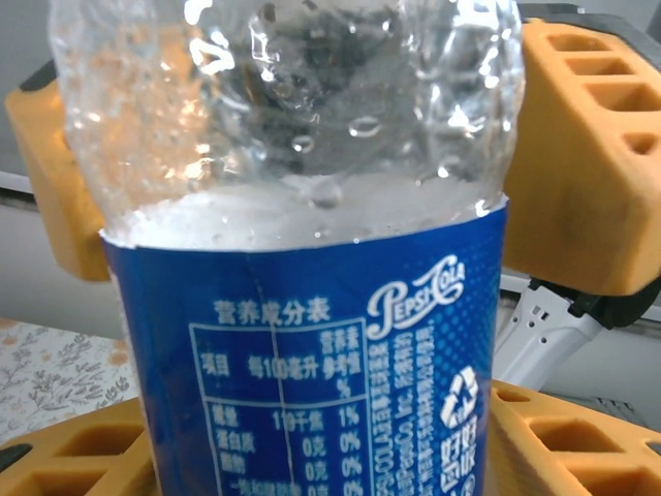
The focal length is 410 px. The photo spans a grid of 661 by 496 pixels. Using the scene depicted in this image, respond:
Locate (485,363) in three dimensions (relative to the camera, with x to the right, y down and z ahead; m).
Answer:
(0.025, 0.018, 0.064)

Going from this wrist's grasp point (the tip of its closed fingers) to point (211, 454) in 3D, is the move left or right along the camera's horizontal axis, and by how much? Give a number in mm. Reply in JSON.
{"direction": "left", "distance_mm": 17}

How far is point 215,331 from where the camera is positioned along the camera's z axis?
0.051 meters

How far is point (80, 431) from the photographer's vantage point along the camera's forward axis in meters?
0.070

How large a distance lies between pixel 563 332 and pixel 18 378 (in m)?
0.678

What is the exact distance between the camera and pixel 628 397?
2.814 ft

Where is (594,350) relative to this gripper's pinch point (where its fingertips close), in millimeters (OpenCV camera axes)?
(546, 175, 729)

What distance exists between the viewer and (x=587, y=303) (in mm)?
359

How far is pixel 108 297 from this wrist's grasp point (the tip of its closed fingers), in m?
0.829

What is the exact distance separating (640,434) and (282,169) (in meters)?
0.070

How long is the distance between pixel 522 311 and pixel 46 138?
411 mm

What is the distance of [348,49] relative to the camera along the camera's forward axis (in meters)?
0.055

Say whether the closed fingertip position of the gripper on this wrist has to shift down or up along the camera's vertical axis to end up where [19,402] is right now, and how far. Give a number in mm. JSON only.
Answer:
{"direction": "down", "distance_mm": 166}

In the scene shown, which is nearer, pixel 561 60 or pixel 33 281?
pixel 561 60

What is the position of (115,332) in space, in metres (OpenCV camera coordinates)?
(-0.429, 0.171, 0.822)

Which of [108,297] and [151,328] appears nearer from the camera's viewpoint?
[151,328]

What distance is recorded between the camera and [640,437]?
64mm

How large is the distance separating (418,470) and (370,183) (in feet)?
0.136

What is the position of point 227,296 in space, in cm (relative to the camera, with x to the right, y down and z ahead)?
(-1.2, 0.6, 5.0)

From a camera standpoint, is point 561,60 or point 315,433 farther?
point 561,60

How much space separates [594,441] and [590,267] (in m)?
0.031

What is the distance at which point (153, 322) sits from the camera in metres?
0.054

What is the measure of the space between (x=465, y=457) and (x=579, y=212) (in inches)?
1.65

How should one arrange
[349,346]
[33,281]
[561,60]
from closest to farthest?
1. [349,346]
2. [561,60]
3. [33,281]

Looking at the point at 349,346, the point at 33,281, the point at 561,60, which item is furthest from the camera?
the point at 33,281

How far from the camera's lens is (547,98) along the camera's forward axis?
7.1 cm

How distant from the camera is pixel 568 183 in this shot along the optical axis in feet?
0.214
